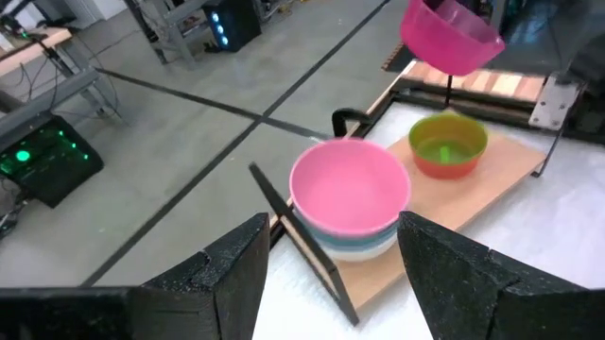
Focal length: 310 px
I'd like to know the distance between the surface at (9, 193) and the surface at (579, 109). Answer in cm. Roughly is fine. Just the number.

310

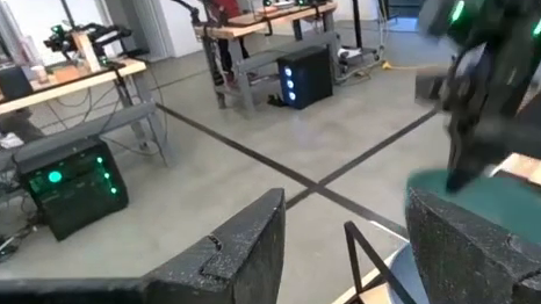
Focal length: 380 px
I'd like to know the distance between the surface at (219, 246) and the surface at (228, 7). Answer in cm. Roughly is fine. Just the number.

353

